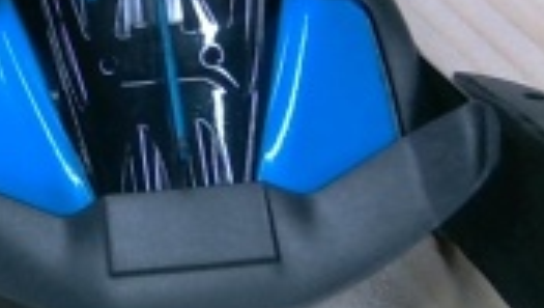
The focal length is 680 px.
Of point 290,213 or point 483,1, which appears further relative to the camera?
point 483,1

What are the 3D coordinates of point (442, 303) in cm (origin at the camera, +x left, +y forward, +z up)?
(-2.3, 10.6, -2.1)

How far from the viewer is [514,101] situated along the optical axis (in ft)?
0.283

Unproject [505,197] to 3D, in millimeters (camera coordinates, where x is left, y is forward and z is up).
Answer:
(-26, 85, -5)

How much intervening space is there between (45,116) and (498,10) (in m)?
0.091

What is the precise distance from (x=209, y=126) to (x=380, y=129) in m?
0.018

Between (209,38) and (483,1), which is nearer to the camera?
(209,38)

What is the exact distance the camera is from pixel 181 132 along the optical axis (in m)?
0.069

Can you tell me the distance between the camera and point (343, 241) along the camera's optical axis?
6.5cm

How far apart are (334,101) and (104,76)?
0.024 metres

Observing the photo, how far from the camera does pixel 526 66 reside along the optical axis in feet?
0.411

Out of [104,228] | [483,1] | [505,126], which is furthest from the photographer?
[483,1]

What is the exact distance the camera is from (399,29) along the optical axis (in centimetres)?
7.8

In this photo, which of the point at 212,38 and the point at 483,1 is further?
the point at 483,1

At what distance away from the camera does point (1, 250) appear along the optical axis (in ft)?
0.190

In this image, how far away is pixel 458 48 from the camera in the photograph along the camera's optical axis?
4.90 inches

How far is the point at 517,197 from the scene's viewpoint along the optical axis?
83mm

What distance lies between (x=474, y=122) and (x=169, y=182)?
0.032m

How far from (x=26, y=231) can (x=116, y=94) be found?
18 millimetres

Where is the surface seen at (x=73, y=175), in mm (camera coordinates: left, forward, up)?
(20, 66, -2)

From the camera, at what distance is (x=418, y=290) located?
10.6 centimetres

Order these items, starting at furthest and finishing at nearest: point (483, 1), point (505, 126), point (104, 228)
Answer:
1. point (483, 1)
2. point (505, 126)
3. point (104, 228)
